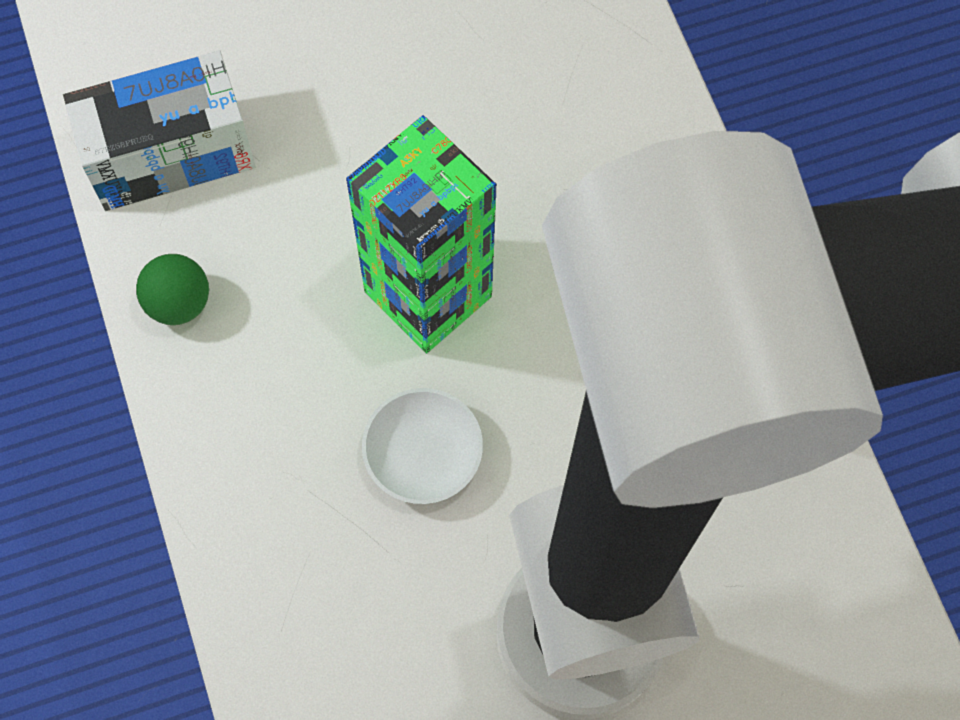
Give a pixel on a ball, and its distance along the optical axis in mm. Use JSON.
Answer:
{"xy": [172, 289], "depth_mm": 1115}

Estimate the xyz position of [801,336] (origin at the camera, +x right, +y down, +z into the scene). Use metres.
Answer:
(0.101, -0.007, 0.467)

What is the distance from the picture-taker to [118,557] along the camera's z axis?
1.745 metres

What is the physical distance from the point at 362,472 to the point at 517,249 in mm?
221

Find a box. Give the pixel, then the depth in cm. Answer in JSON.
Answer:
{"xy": [159, 130], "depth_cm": 113.3}

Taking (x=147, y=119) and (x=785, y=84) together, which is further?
(x=785, y=84)

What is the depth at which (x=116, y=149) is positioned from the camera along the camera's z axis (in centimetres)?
112.7

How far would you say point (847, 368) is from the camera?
1.549 ft

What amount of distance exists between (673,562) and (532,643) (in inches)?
13.55

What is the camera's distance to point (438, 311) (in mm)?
1098

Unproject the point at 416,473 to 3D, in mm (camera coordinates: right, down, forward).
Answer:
(-48, 86, 1117)

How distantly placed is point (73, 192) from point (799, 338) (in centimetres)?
86.1

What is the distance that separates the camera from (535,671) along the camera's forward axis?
1.035 metres

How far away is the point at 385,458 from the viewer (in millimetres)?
1119

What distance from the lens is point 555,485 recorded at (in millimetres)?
1119

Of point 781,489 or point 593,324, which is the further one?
point 781,489

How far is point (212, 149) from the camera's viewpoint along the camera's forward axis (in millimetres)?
1162

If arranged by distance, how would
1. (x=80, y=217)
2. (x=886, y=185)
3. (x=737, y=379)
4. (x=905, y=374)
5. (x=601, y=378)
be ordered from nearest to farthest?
1. (x=737, y=379)
2. (x=601, y=378)
3. (x=905, y=374)
4. (x=80, y=217)
5. (x=886, y=185)

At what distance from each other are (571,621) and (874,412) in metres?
0.403
